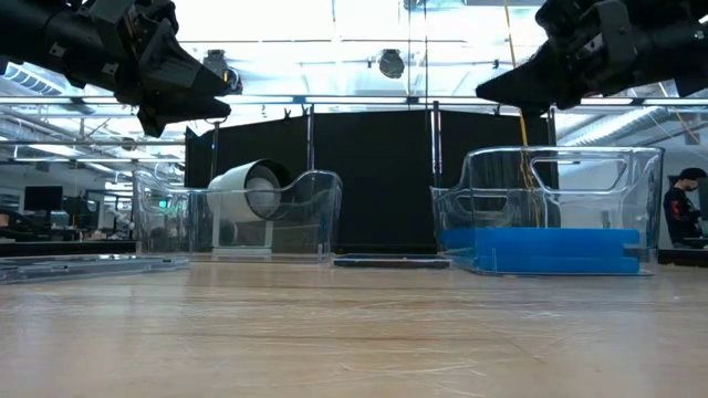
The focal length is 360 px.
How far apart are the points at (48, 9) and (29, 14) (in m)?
0.015
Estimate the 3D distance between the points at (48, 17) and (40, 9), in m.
0.009
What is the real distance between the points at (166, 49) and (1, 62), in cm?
15.7
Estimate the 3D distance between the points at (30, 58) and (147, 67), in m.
0.112
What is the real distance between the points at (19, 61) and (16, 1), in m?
0.092
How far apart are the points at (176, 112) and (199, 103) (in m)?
0.024
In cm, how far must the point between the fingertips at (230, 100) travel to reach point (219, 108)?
2.1
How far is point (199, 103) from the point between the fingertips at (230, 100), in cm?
3.8
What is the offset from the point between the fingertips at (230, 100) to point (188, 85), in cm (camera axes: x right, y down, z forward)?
-2.4, -0.2, -4.0
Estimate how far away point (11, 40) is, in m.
0.306
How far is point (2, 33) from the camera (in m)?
0.303
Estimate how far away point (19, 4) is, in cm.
30.3
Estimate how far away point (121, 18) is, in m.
0.262
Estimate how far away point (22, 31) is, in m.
0.303
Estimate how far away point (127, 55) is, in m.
0.310
